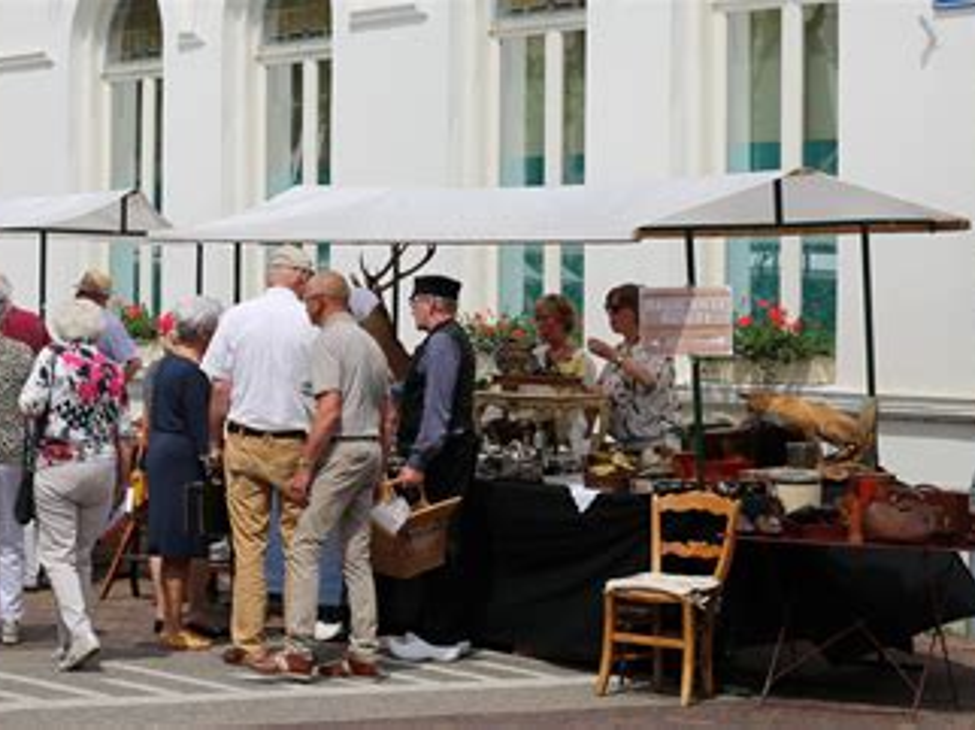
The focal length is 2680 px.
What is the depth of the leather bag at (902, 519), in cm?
1110.2
